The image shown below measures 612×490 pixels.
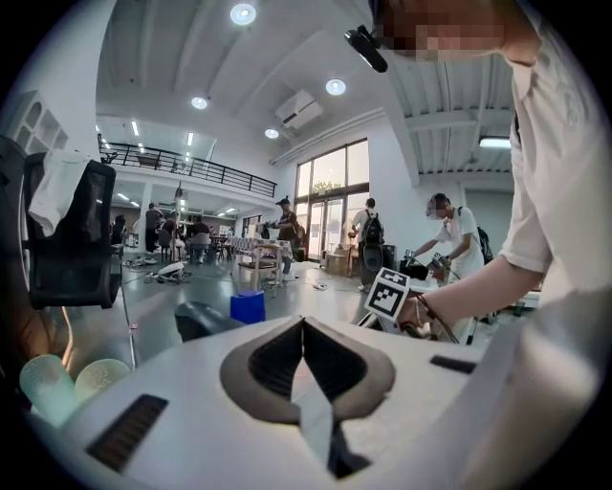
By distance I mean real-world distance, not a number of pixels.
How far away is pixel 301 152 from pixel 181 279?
590.4cm

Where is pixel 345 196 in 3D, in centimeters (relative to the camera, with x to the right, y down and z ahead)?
(135.8, -163.1, 456.1)

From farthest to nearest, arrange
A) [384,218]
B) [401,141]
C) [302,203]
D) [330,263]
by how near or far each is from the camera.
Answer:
[302,203] → [330,263] → [384,218] → [401,141]

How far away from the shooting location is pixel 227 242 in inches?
106.88

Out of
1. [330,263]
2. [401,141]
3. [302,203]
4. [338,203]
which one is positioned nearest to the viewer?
[401,141]

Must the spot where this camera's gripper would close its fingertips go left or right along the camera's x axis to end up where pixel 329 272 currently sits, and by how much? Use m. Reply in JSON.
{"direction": "right", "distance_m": 0.678}

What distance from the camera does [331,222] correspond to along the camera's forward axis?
194.46 inches

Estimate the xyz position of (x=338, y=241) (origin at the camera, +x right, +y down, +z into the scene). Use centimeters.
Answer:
(110.4, -13.7, 471.4)

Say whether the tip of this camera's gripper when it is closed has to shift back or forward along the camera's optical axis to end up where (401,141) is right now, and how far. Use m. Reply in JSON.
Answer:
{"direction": "forward", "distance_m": 1.555}

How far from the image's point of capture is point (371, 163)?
12.037 ft

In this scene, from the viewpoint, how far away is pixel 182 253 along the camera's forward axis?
10.336 feet

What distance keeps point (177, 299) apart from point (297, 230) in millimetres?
2165

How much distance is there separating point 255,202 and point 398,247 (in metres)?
5.59

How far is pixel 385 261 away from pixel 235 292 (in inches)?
111.39

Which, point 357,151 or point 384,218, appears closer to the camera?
point 384,218

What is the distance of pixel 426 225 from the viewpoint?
2.79 metres

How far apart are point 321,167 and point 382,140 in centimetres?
244.1

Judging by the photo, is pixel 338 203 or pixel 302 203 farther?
pixel 302 203

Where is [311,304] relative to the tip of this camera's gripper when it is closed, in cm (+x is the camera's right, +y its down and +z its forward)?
(7.2, 67.1, 158.8)

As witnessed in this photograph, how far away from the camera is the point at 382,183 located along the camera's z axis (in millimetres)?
3485

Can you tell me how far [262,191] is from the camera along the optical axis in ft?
20.33

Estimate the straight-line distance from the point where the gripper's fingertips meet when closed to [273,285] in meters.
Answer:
2.29

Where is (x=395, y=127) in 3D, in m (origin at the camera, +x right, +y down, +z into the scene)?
(1.225, -1.597, 1.441)

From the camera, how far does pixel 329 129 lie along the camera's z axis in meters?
4.09

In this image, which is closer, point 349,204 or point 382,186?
point 382,186

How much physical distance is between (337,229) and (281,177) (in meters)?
3.76

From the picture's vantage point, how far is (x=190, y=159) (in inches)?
163.34
